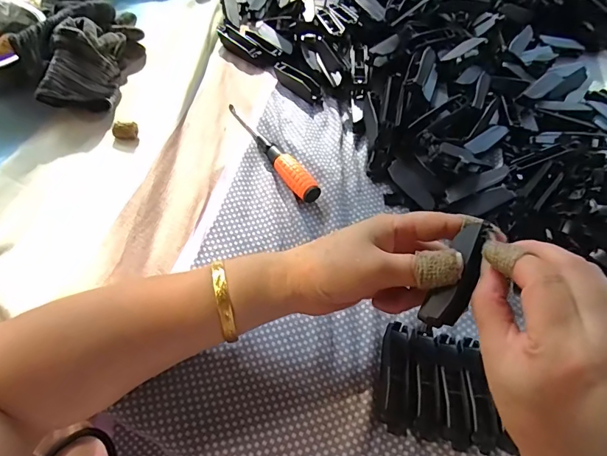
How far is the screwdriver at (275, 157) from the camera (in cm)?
41.1
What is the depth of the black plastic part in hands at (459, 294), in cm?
25.0
